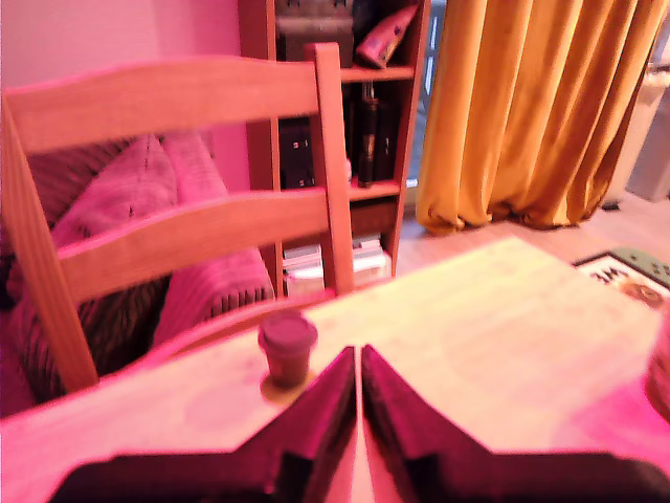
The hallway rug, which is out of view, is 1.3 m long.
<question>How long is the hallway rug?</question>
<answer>The hallway rug is 1.3 m long.</answer>
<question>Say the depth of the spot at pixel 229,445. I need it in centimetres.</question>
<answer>It's roughly 26.2 cm from the lens.</answer>
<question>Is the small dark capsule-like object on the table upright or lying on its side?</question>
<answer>It is standing upright.</answer>
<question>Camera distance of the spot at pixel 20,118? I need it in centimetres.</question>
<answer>Close to 35.2 cm.</answer>
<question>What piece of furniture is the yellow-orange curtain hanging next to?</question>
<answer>The shelving unit</answer>
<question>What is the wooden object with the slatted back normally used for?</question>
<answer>Sitting on</answer>
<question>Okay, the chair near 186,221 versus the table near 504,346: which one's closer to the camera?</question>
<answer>Looks like the table.</answer>
